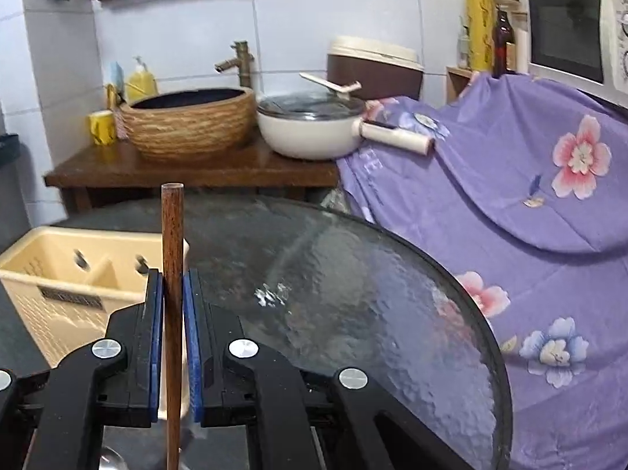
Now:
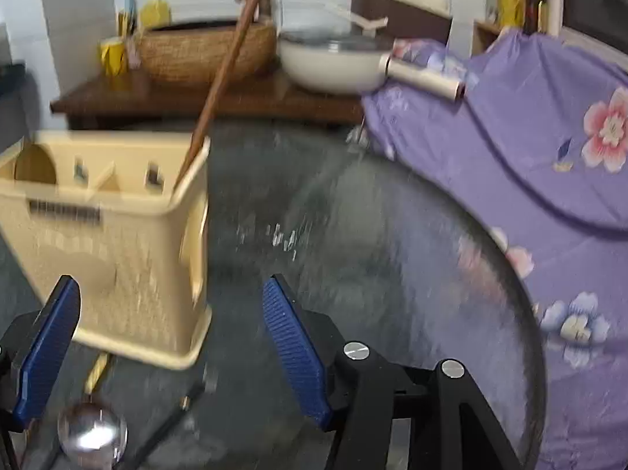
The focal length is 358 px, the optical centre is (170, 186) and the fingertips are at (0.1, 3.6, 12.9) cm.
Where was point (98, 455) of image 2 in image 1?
out of view
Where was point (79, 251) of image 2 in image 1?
[84, 325]
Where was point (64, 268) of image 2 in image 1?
[70, 338]
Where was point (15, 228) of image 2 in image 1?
[25, 309]
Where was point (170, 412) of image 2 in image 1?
[164, 456]
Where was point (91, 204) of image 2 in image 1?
[93, 292]
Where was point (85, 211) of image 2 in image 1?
[87, 296]
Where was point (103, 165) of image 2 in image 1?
[99, 255]
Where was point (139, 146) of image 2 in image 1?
[130, 240]
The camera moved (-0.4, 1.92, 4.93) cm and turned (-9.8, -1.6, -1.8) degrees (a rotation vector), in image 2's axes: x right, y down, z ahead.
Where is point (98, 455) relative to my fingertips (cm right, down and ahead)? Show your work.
In image 1: out of view, so can't triangulate
Depth by eye ~ 18.0 cm
Right of the camera ~ -4.7 cm
Down from the camera ~ 17.5 cm
Offset = (right, down, depth) - fingertips = (-4.7, 17.5, 18.0) - (0.1, 3.6, 12.9) = (-4.8, 13.9, 5.1) cm
Between the fingers? no
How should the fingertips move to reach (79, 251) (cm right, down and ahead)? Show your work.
In image 1: (84, 325)
Lens distortion: too large to triangulate
Depth by eye ~ 20.6 cm
Right of the camera ~ -5.4 cm
Down from the camera ~ 3.9 cm
Offset = (right, down, depth) - fingertips = (-5.4, 3.9, 20.6) - (0.1, 3.6, 12.9) = (-5.5, 0.3, 7.7) cm
Between the fingers? no
